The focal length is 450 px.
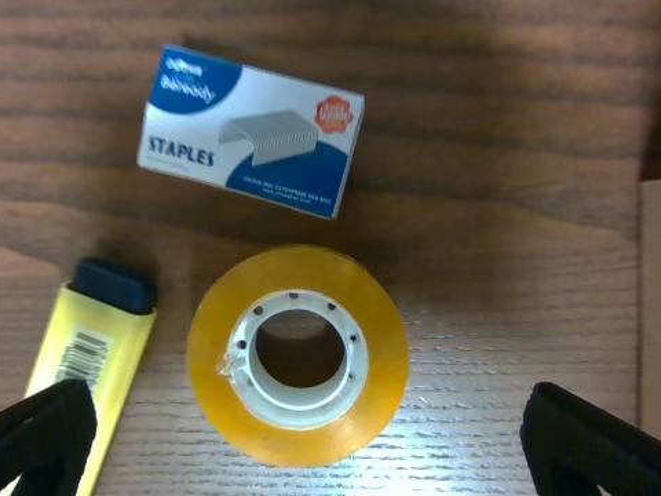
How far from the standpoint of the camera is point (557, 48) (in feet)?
0.403

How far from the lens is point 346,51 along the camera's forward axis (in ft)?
0.400

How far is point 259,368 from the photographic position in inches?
4.64

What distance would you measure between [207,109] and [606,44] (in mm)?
107

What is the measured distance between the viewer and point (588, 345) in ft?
0.425

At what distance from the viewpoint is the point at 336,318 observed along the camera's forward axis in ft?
0.360

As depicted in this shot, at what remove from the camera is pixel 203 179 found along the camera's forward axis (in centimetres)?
11.0

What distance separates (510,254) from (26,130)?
5.55 inches

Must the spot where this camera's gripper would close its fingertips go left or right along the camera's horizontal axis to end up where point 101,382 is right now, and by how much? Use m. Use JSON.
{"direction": "left", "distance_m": 0.053}

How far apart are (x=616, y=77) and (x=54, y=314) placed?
162 mm

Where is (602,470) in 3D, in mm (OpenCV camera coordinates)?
(44, 36, 75)

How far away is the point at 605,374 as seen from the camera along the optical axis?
13.0 cm

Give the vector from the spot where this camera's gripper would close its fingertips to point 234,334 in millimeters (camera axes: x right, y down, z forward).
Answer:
(-17, -13, 14)

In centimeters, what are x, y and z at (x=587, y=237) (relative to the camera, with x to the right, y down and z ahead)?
(7.1, -0.3, 12.7)

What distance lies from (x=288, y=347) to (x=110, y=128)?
8.0cm

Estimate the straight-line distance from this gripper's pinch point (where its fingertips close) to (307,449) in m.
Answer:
0.024

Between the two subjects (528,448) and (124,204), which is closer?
(528,448)

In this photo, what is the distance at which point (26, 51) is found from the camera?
12.0 centimetres

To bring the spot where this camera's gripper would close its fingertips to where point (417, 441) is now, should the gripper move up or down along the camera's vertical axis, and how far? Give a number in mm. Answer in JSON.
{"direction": "down", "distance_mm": 22}

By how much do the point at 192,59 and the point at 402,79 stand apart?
5.6cm

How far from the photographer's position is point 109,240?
12.5cm

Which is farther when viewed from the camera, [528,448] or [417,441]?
[417,441]

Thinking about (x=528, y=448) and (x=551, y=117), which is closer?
(x=528, y=448)

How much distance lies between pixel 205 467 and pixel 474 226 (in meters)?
0.105

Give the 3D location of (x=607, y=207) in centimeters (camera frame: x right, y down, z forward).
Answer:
(7.6, -1.1, 12.7)
